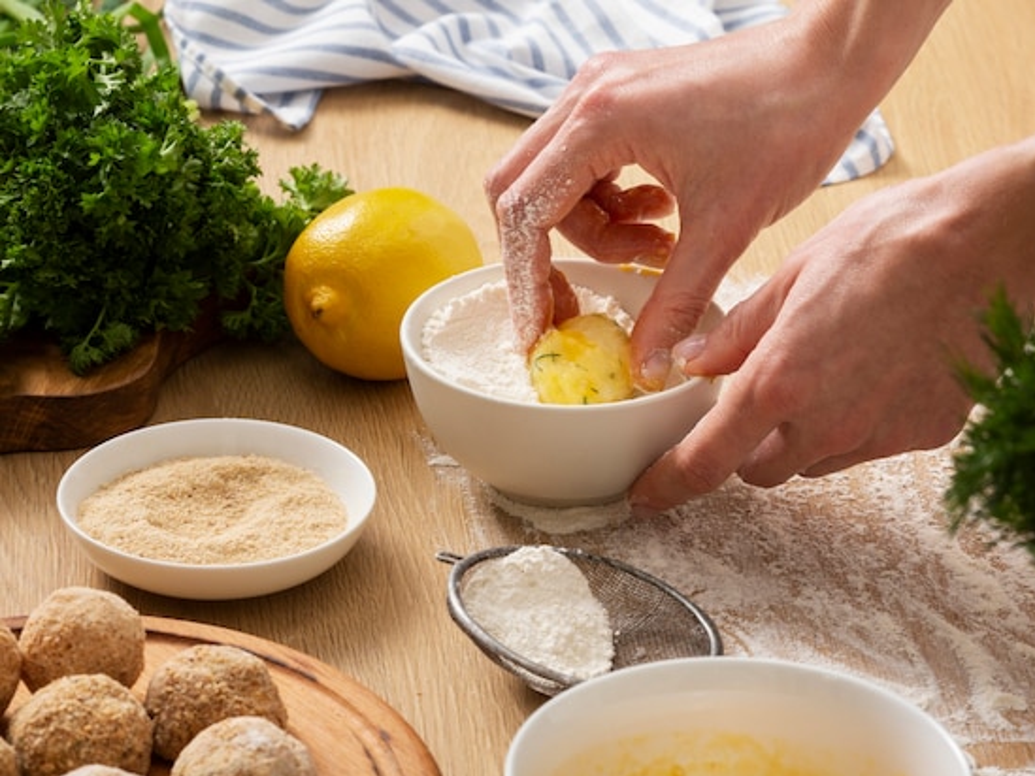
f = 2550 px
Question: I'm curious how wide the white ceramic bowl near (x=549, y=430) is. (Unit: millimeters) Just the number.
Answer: 97

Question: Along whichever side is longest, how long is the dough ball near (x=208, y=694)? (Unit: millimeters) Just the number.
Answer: 37

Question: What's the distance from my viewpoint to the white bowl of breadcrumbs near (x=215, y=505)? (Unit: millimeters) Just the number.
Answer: 870

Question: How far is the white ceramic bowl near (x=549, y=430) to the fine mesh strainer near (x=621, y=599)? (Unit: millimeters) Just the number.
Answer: 70

